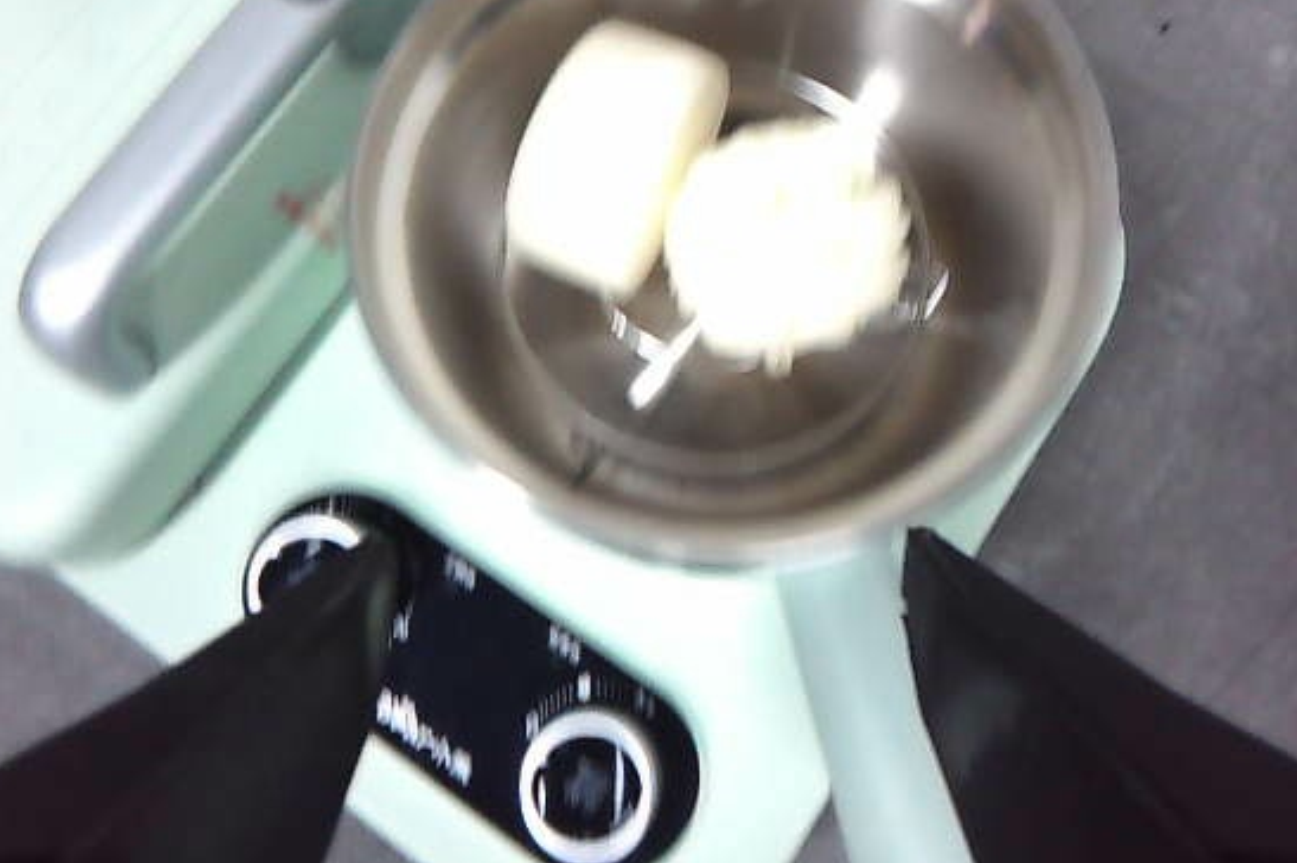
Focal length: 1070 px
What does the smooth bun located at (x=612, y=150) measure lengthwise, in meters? 0.061 m
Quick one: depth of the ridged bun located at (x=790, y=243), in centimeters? 22.6 cm
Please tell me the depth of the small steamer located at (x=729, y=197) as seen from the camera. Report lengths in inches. 9.0 in
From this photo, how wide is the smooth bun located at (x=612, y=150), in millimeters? 37 mm
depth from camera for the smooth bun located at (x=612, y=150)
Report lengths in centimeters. 23.5 cm
